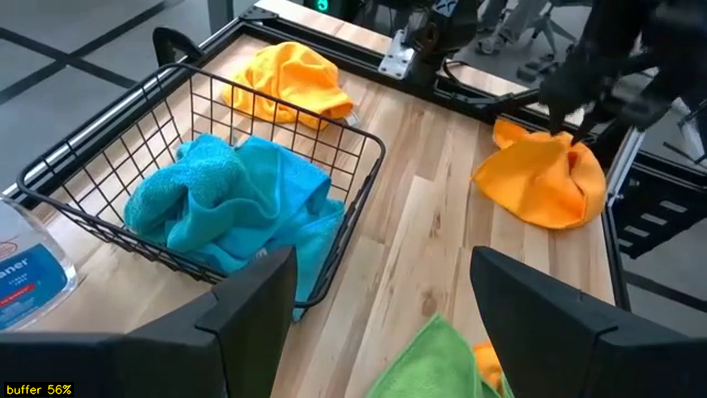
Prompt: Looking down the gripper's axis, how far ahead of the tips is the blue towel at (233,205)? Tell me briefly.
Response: Looks like 22.7cm.

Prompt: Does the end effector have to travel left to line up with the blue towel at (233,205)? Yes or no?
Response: yes

